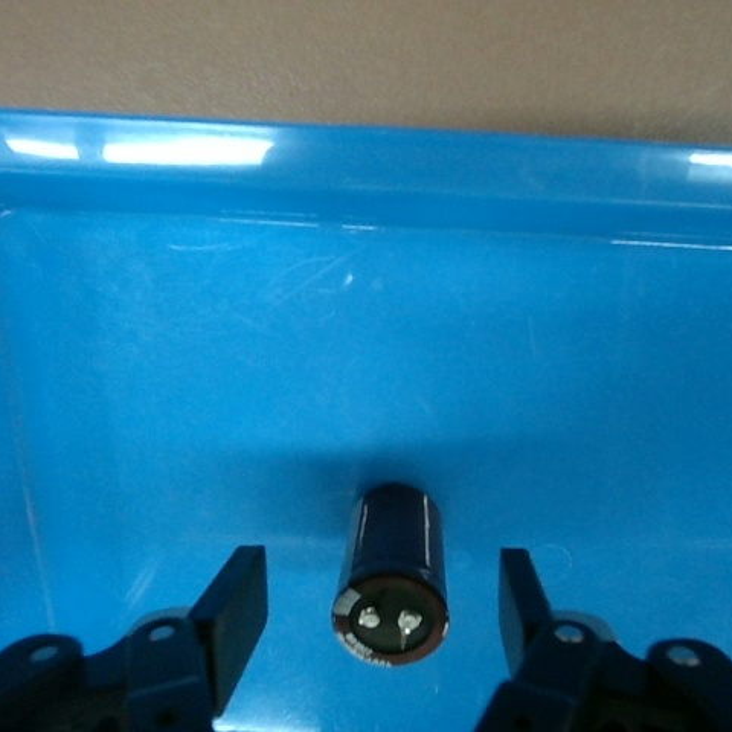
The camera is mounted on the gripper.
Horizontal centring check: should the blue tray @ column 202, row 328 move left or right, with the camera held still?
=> Right.
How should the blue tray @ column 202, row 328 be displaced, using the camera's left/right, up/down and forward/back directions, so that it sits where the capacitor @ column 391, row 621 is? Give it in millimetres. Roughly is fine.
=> Right 57mm, down 77mm, back 23mm.
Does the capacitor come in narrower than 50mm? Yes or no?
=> Yes.
